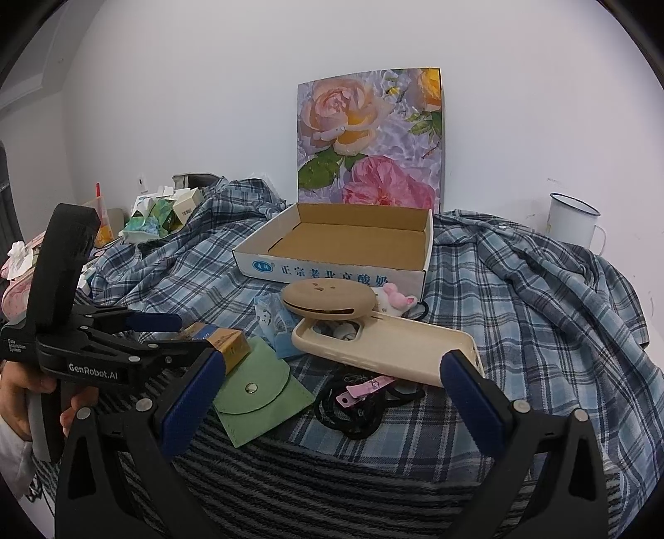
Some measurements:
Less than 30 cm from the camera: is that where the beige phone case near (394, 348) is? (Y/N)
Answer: Y
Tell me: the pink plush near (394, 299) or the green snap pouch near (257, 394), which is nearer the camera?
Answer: green snap pouch
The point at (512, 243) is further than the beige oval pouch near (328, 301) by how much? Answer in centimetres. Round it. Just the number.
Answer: 9
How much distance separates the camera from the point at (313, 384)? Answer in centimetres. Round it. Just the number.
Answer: 19
